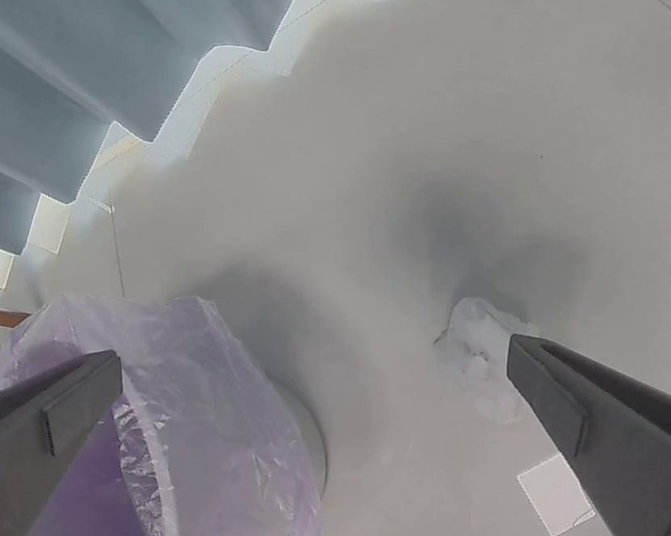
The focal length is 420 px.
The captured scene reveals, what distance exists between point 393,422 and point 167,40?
0.570 meters

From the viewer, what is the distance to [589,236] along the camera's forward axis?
36.4 centimetres

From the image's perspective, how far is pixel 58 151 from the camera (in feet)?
1.849

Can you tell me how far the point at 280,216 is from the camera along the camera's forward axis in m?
0.502

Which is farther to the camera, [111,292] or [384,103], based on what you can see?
[111,292]

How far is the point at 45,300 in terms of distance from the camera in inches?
25.62

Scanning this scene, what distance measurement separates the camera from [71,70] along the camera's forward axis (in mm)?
425

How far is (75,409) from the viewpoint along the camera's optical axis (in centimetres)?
7.9

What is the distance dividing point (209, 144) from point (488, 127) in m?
0.389

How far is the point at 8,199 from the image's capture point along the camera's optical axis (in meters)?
0.616

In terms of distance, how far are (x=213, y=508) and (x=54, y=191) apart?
59.5 cm

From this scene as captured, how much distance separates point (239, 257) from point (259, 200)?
0.246 feet

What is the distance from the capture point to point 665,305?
32.6 centimetres

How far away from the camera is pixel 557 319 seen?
36.5 centimetres

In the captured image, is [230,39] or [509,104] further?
[230,39]

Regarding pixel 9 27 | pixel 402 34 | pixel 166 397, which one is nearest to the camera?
pixel 166 397

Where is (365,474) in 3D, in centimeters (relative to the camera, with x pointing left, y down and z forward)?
(-2.9, 20.1, 40.4)

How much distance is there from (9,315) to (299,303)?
18.87 inches

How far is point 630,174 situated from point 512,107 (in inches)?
5.64

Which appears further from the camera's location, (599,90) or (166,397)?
(599,90)

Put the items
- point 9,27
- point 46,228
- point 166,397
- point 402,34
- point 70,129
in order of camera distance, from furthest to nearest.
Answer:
point 46,228
point 70,129
point 402,34
point 9,27
point 166,397

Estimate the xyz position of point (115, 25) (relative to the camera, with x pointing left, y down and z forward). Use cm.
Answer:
(29.5, -30.5, 44.6)

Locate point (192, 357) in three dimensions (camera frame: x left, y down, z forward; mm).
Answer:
(88, 58, 262)
